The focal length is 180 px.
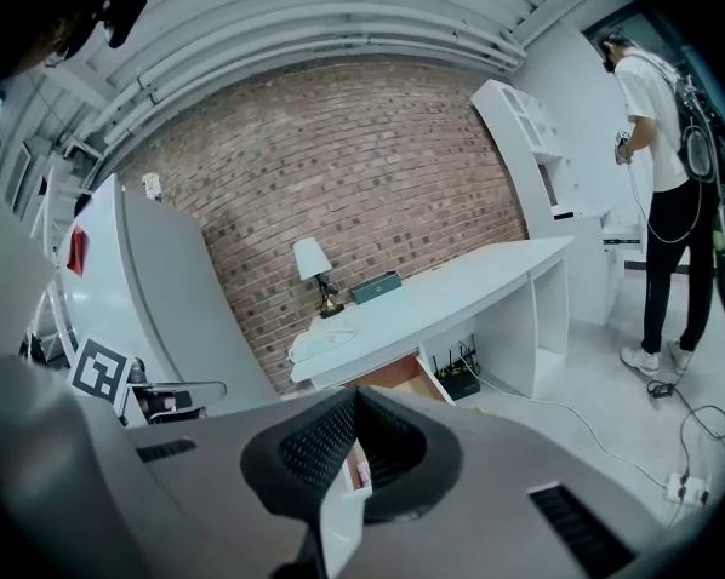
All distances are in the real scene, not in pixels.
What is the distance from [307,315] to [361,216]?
2.244ft

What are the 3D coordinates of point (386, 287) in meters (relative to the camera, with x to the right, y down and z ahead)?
(0.125, -0.010, 0.960)

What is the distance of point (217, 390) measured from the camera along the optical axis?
0.192 meters

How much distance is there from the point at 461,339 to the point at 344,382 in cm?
96.9

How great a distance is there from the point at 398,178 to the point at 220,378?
1452 mm

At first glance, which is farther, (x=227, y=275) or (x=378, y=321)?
(x=227, y=275)

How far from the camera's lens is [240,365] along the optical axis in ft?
2.523

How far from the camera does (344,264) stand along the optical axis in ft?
3.520

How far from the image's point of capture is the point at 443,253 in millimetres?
1195

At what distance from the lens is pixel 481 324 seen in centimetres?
104.0

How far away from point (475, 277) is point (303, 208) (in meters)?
0.958

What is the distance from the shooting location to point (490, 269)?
688mm

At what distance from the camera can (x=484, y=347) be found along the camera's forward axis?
1.073 metres

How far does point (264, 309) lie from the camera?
3.295ft

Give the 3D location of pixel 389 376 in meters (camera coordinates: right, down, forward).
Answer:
(0.095, 0.297, 0.590)

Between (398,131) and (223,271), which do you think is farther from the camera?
(398,131)

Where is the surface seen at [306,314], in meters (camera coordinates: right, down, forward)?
(-0.335, 0.149, 1.055)

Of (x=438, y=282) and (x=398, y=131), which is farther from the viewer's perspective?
(x=398, y=131)

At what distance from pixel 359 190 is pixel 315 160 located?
0.337 metres

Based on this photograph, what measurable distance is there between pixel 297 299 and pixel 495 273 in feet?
3.258

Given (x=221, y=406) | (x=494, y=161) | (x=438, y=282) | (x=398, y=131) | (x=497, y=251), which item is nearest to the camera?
(x=221, y=406)

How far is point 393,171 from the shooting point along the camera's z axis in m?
1.080

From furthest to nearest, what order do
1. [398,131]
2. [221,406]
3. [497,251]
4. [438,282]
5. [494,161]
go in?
[494,161]
[398,131]
[497,251]
[438,282]
[221,406]
